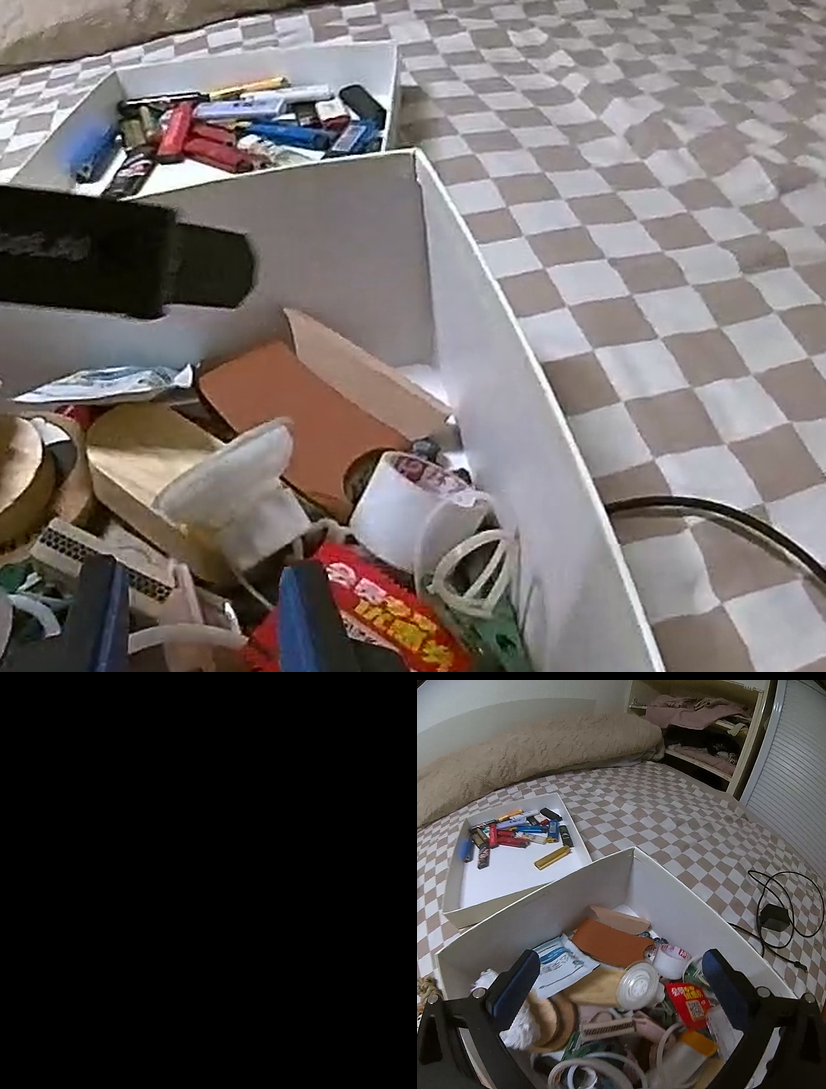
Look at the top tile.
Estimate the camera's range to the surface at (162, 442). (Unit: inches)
~12 inches.
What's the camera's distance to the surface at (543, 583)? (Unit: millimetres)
~229 millimetres.
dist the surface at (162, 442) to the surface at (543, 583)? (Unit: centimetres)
~16 centimetres.
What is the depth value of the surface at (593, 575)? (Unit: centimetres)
~18 centimetres.
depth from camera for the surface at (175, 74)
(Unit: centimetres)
~67 centimetres.
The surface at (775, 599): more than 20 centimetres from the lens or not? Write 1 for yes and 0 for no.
1
